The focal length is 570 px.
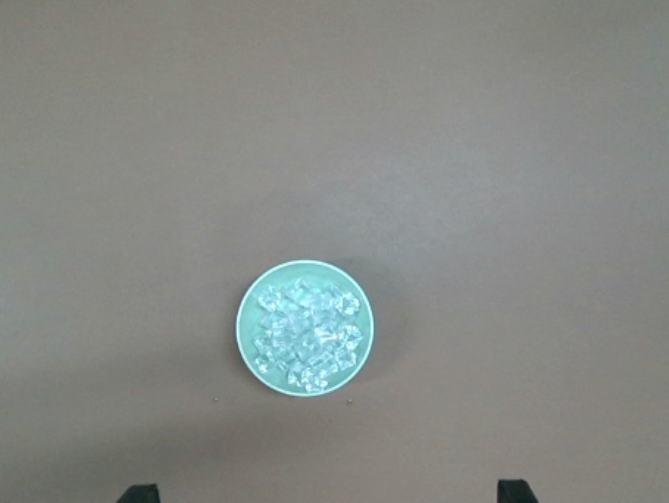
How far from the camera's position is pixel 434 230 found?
2.021ft

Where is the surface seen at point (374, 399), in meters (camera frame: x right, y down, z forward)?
(0.044, 0.161, 0.608)

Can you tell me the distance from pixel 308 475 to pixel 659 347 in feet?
1.377

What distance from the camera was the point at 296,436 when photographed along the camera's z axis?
0.605m

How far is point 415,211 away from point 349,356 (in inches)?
6.80

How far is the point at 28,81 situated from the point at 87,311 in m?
0.243

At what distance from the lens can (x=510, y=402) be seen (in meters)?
0.611

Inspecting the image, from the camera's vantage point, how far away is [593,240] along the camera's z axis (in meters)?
0.620

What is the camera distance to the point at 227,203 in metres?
0.612

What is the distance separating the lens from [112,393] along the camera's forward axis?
602mm

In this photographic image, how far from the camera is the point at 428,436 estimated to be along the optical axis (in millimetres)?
608

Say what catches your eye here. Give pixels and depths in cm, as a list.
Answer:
- ice [306, 330]: 58.0 cm
- bowl [249, 330]: 57.1 cm

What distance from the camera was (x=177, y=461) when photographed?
0.601 m

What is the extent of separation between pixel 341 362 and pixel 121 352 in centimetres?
23.3

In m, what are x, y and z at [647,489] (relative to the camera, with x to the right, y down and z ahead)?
(0.358, 0.272, 0.612)
